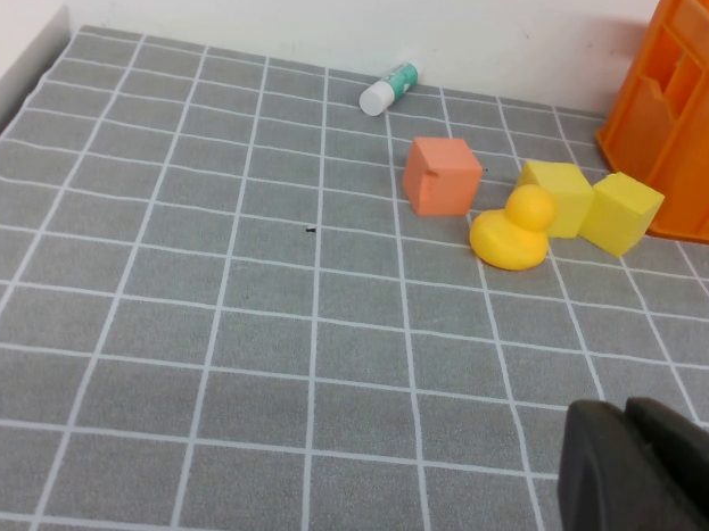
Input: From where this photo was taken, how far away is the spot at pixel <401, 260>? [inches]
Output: 16.4in.
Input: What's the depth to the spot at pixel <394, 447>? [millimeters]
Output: 312mm or so.
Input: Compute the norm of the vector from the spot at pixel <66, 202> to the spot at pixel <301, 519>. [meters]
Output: Looks like 0.235m.
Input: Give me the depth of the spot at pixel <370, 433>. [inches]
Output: It's roughly 12.4in from the lens.
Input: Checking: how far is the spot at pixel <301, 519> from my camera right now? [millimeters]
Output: About 277mm.
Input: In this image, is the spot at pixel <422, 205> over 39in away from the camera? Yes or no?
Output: No.
